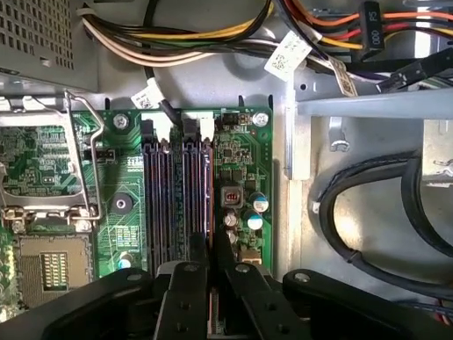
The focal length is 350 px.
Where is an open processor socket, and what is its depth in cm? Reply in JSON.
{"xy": [53, 263], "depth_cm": 18.7}
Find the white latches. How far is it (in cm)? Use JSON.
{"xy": [155, 119], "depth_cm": 16.5}
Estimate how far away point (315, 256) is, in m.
0.204
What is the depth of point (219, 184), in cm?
17.9
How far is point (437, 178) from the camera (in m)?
0.139
